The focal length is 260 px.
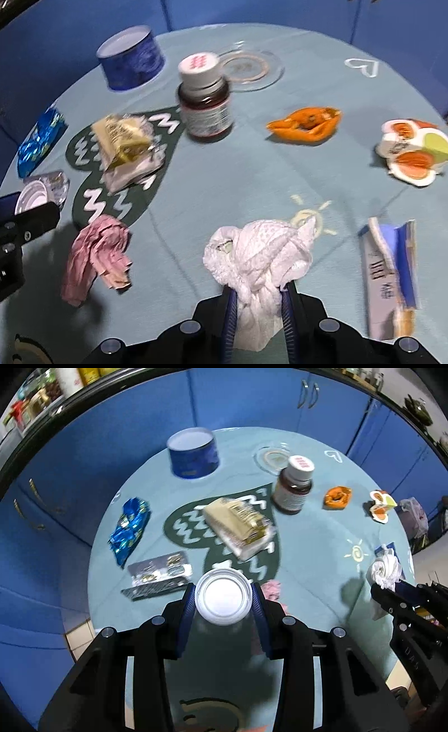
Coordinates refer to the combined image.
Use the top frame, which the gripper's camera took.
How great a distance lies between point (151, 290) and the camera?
0.552 feet

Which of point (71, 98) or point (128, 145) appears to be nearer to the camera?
point (128, 145)

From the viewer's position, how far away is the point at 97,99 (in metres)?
0.293

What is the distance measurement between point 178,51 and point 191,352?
345mm

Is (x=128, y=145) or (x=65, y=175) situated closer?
(x=128, y=145)

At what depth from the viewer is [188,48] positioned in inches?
12.60

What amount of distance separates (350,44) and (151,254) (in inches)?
22.66

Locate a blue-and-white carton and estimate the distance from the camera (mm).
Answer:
(389, 279), 127 mm

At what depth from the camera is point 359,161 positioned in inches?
7.81

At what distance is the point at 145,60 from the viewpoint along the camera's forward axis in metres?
0.270

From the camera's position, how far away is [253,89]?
0.257m

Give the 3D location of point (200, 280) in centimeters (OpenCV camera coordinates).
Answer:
(-1.7, 6.6, 16.7)

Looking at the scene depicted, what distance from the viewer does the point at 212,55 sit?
0.602 feet

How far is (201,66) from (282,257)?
0.467 ft

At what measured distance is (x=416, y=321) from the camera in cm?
12.6

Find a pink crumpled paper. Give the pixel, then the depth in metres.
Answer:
(98, 258), 0.166 metres

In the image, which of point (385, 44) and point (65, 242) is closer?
point (65, 242)

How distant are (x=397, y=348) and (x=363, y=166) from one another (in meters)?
0.171

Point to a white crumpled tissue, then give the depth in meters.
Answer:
(259, 258), 0.105 meters

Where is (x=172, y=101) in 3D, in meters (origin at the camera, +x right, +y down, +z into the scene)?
(-0.056, -0.086, 0.264)
